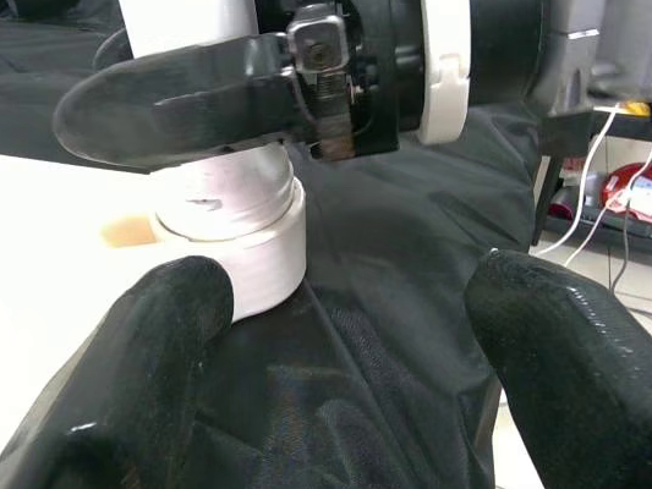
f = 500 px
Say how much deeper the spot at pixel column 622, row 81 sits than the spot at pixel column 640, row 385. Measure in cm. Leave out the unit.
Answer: 6.3
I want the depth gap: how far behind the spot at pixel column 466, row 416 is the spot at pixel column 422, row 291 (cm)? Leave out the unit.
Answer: 3.5
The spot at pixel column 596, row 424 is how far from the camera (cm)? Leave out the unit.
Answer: 6.2
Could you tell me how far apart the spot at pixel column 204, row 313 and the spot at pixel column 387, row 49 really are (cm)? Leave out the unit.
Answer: 6.9
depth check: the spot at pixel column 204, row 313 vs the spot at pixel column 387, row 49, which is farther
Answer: spot at pixel column 387, row 49
